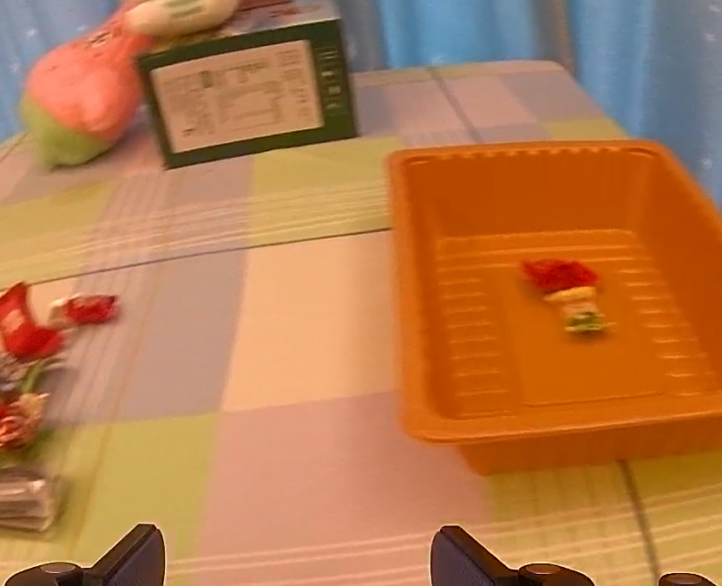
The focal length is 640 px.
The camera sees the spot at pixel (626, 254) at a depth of 45.3 cm.
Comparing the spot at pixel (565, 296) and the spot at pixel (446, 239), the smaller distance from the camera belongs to the spot at pixel (565, 296).
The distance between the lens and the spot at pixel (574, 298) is 40.1 cm.
